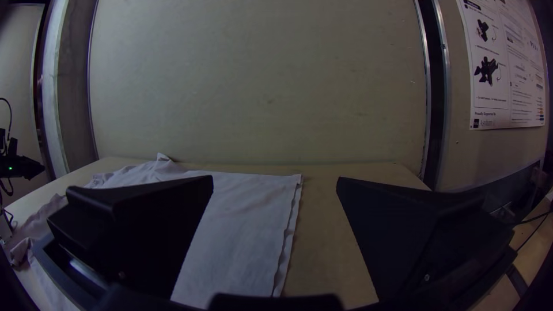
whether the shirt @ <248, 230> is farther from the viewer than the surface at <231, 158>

No

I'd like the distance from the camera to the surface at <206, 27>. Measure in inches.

21.8 in

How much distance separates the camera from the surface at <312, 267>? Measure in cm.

20.2 cm

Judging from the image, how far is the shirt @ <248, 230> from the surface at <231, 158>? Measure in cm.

35.6 cm

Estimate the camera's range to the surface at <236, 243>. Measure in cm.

25.2 cm

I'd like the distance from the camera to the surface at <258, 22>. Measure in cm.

52.6 cm

